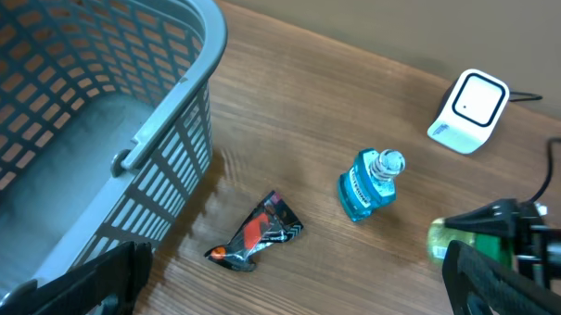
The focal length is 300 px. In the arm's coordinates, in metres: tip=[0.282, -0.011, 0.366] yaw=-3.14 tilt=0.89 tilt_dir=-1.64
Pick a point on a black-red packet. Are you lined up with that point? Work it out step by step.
Black-red packet: pixel (272, 225)
Going straight down, the gripper lands at: (268, 282)
Gap right in the image ~ 0.002 m
Gap up in the image ~ 0.080 m
Image right, in the arm's axes = (cos(yaw), sin(yaw)) = (cos(-3.14), sin(-3.14)) = (-1.000, -0.002)
Image up, in the arm's axes = (-sin(yaw), cos(yaw)) = (0.002, -1.000)
Move = gap right * image right + gap up * image up = 0.002 * (-1.000, -0.002) + 0.080 * (0.002, -1.000) = (-0.002, -0.080) m
Goal = tip + move = (0.282, -0.011) + (-0.002, -0.080) = (0.280, -0.091) m
Length of the move = sqrt((-0.002)**2 + (-0.080)**2) = 0.080 m
Lined up (within 0.02 m)? 0.080 >= 0.02, so no
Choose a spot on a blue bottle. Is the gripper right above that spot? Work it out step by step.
Blue bottle: pixel (366, 188)
Going straight down, the gripper lands at: (268, 282)
Gap right in the image ~ 0.119 m
Gap up in the image ~ 0.111 m
Image right, in the arm's axes = (cos(yaw), sin(yaw)) = (cos(-3.14), sin(-3.14)) = (-1.000, -0.002)
Image up, in the arm's axes = (-sin(yaw), cos(yaw)) = (0.002, -1.000)
Move = gap right * image right + gap up * image up = 0.119 * (-1.000, -0.002) + 0.111 * (0.002, -1.000) = (-0.119, -0.111) m
Goal = tip + move = (0.282, -0.011) + (-0.119, -0.111) = (0.163, -0.122) m
Length of the move = sqrt((-0.119)**2 + (-0.111)**2) = 0.163 m
Lined up (within 0.02 m)? 0.163 >= 0.02, so no
